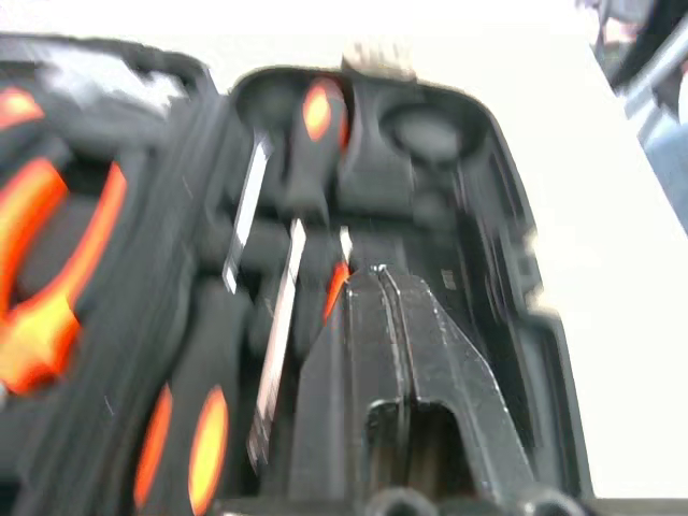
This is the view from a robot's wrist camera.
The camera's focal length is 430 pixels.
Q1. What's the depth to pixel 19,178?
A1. 0.165 m

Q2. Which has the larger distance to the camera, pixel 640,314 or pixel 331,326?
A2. pixel 640,314

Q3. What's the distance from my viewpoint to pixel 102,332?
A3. 0.131 m

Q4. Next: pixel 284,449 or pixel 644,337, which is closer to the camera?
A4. pixel 284,449

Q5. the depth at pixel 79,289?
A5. 0.139 m

